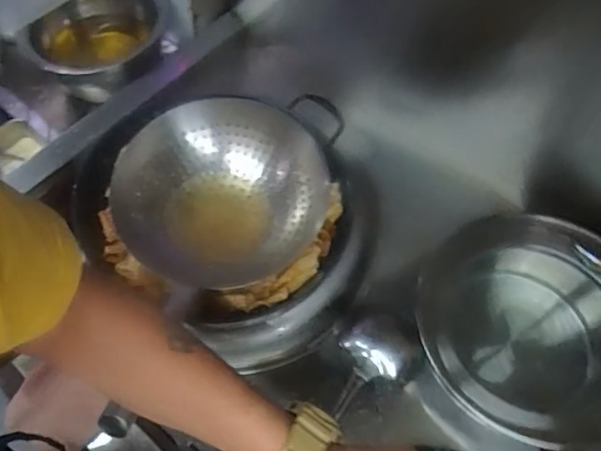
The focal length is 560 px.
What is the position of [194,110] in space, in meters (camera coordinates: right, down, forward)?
(-0.162, -0.173, 0.826)

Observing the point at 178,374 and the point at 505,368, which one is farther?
the point at 505,368

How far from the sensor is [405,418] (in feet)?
2.612

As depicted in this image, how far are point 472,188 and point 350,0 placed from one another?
1.451 feet

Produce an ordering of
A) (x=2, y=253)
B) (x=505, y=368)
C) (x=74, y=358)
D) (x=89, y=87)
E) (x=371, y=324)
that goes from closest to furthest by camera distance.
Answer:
(x=2, y=253), (x=74, y=358), (x=371, y=324), (x=505, y=368), (x=89, y=87)

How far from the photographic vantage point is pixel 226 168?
0.860m

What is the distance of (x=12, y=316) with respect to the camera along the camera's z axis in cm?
32.6

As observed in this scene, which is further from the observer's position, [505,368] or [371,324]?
[505,368]

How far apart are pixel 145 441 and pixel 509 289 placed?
563 mm

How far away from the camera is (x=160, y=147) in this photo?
2.719 ft

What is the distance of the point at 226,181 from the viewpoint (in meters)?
0.856

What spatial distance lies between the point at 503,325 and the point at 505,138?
1.087ft

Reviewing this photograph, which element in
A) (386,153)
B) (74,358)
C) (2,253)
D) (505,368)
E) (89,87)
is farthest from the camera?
(386,153)

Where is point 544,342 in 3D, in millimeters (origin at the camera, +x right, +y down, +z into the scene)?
(345, 169, 843)

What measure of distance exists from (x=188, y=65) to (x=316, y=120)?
306 millimetres

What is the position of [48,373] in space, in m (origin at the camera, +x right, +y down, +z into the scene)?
(-0.327, 0.191, 0.682)

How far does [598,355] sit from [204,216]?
555 mm

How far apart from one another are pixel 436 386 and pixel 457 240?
0.219 m

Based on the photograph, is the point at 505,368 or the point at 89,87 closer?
the point at 505,368

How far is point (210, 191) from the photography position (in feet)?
2.767

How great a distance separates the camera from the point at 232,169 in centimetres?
86.0

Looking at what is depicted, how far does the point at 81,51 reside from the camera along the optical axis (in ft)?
3.541

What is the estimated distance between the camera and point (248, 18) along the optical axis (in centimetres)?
106.3
